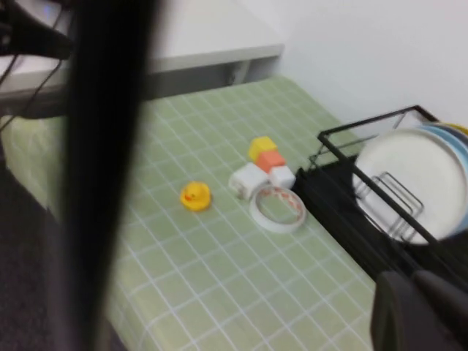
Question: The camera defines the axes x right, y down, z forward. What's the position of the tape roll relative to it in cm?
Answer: [10.0, 2.7, 72.5]

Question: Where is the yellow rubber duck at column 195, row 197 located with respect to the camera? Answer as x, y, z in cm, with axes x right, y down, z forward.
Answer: [-5.6, 1.8, 66.7]

